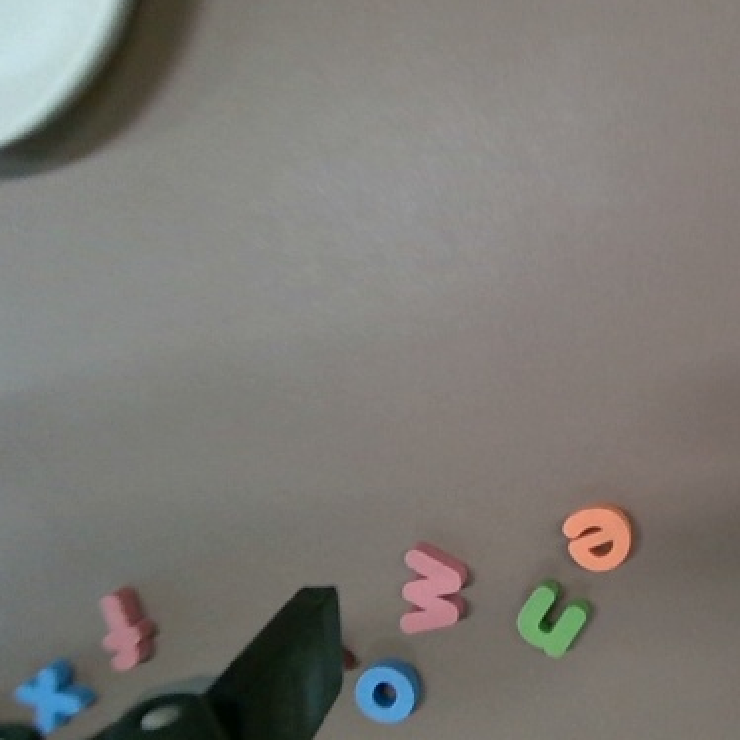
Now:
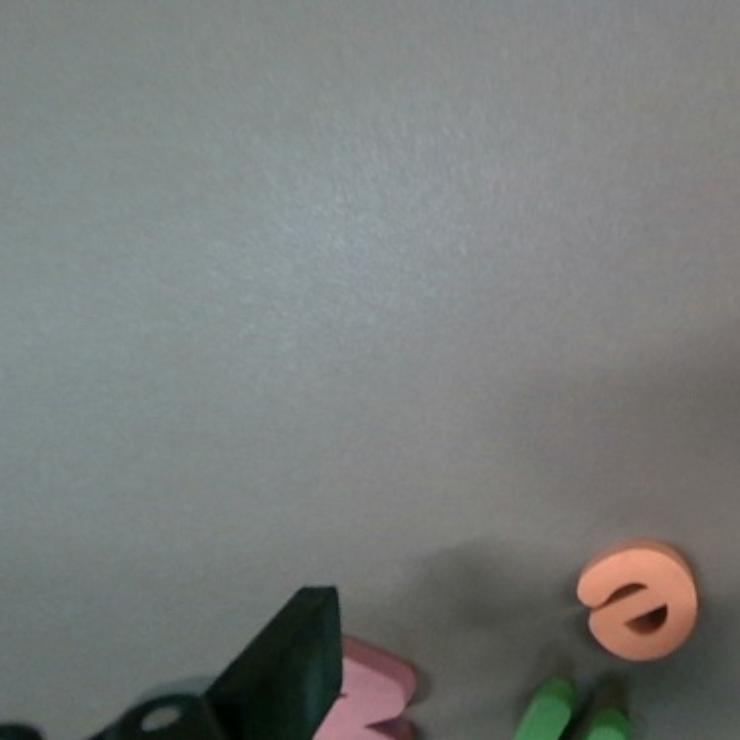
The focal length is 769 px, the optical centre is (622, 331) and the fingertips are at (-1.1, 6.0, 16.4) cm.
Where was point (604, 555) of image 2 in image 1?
[578, 509]
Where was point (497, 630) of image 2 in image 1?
[513, 547]
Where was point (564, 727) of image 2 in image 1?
[551, 604]
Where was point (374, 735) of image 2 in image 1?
[442, 601]
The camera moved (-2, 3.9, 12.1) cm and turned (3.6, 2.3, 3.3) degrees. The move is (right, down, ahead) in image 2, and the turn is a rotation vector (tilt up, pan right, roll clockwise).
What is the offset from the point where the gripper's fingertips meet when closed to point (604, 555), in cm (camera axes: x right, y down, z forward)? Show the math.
Match in image 1: (578, 509)
Lens distortion: small
Without the rotation = (578, 509) rotated by (-3.6, -2.3, -3.3) degrees = (558, 565)
Shift in x = 558 − 604 = -46 px
Pixels from centre = 558 − 622 = -64 px
Depth = (focal length × move right − pixels from centre × move ahead) / shift = (769 × (-2) − (-64) × 12.1) / (-46) = (-1538 − (-774.4)) / (-46) = -763.6 / (-46) = 16.6 cm
Right of the camera = (x − centre x) × depth / focal length = (604 − 622) × 16.6 / 769 = -0.4 cm
Down from the camera = (y − centre y) × depth / focal length = (555 − 331) × 16.6 / 769 = 4.8 cm
Offset = (right, down, depth) − fingertips = (-0.4, 4.8, 16.6) − (-1.1, 6.0, 16.4) = (0.7, -1.2, 0.2) cm
Would closing now pinch that exact spot? maybe
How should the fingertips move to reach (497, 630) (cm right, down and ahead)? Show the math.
Match in image 1: (513, 547)
Lens distortion: small
Without the rotation = (513, 547) rotated by (-3.6, -2.3, -3.3) degrees = (493, 609)
Shift in y = 609 − 630 = -21 px
Pixels from centre = 609 − 331 = 278 px
Depth = (focal length × move down − pixels from centre × move ahead) / shift = (769 × 3.9 − 278 × 12.1) / (-21) = (2999.1 − 3363.8) / (-21) = -364.7 / (-21) = 17.4 cm
Right of the camera = (x − centre x) × depth / focal length = (497 − 622) × 17.4 / 769 = -2.8 cm
Down from the camera = (y − centre y) × depth / focal length = (630 − 331) × 17.4 / 769 = 6.8 cm
Offset = (right, down, depth) − fingertips = (-2.8, 6.8, 17.4) − (-1.1, 6.0, 16.4) = (-1.7, 0.8, 1.0) cm
Would closing now pinch that exact spot? maybe
